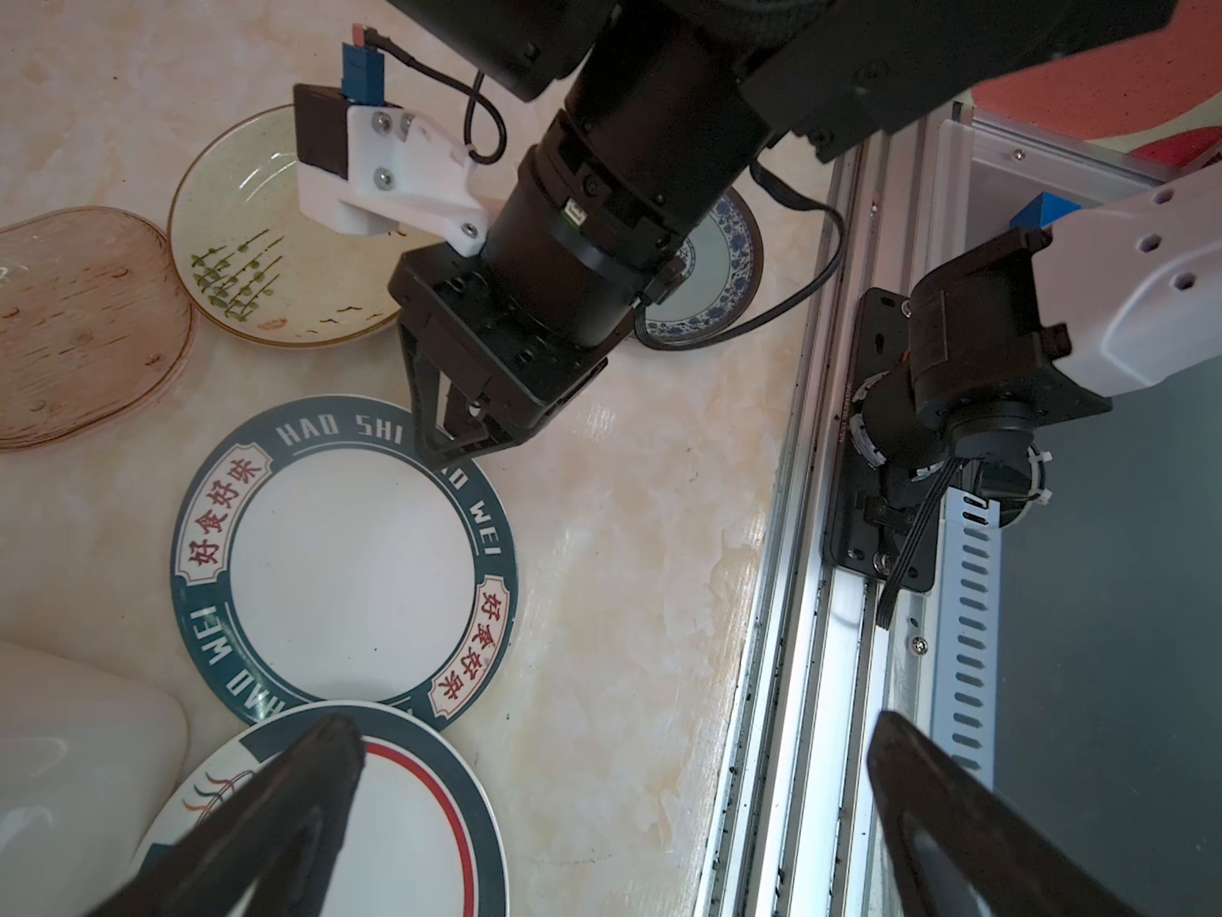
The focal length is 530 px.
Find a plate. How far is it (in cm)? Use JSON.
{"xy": [342, 554], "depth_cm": 31.4}
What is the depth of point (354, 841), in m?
0.273
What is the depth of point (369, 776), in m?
0.281
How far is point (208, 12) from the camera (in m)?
0.425
